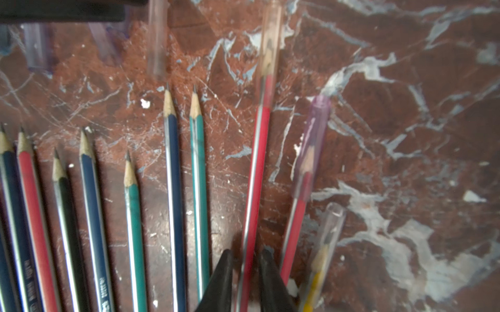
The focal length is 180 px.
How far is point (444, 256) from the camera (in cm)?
8.3
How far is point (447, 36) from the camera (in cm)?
8.0
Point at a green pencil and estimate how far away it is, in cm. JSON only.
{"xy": [195, 115], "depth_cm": 9.5}
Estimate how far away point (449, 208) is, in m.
0.082
